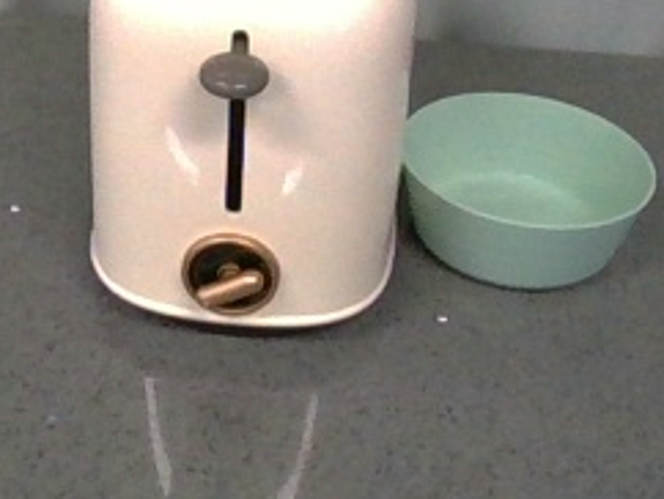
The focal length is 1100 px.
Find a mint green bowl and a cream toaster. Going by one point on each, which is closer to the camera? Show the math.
Mint green bowl: pixel (528, 190), depth ≈ 56.6 cm
Cream toaster: pixel (248, 61), depth ≈ 37.4 cm
Compare the depths: 37.4 < 56.6
Closer: cream toaster
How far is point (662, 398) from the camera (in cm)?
44.5
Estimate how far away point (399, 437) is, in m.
0.42
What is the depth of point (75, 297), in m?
0.49
